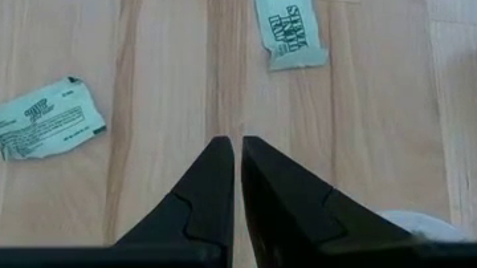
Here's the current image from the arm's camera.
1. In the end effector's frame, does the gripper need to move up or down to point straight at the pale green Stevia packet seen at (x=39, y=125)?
down
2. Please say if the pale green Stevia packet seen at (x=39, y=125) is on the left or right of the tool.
left
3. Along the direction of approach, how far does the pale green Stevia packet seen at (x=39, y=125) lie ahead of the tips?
3.4in
